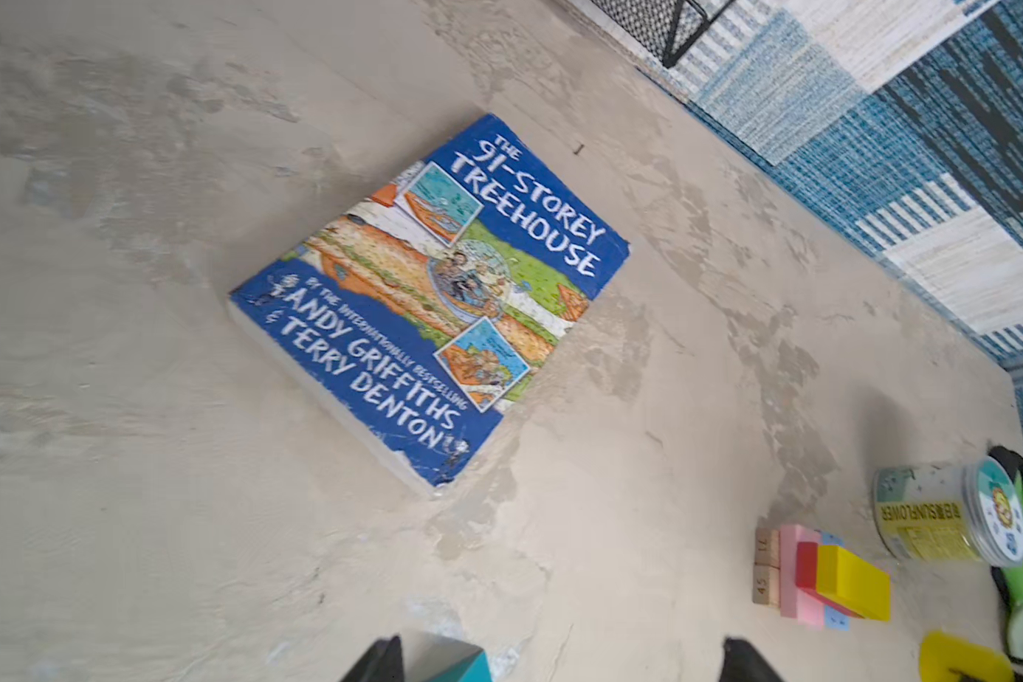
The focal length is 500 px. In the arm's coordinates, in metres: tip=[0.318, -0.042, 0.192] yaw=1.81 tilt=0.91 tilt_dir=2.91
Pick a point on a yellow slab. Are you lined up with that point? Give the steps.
Yellow slab: pixel (851, 584)
Spot straight below the gripper: (369, 559)
Error right in the picture ~ 0.297 m
Error up in the picture ~ -0.026 m
Picture right, in the arm's axes = (cos(yaw), sin(yaw)) = (cos(1.81), sin(1.81)) = (-0.237, 0.972)
Picture up, in the arm's axes = (-sin(yaw), cos(yaw)) = (-0.972, -0.237)
Move = error right * picture right + error up * picture up = 0.297 * (-0.237, 0.972) + (-0.026) * (-0.972, -0.237) = (-0.045, 0.295) m
Target = tip + move = (0.318, -0.042) + (-0.045, 0.295) = (0.273, 0.253) m
Distance to move = sqrt((-0.045)**2 + 0.295**2) = 0.298 m
Lined up (within 0.02 m)? 0.298 >= 0.02, so no
